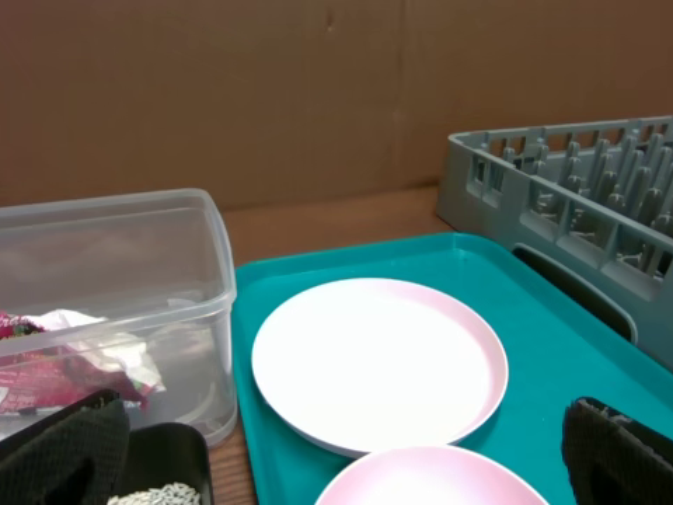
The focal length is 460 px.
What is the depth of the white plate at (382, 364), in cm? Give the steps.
Actual size ≈ 18.3 cm
Edge pixels: (257, 381), (500, 347)
Size in the image = √((500 - 257)² + (381 - 347)²) = 245 px
Distance = focal length × actual size / size in the image = 460 × 18.3 / 245 = 34.4 cm
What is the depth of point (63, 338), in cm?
21.8
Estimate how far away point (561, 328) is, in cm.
39.9
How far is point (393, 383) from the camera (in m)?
0.334
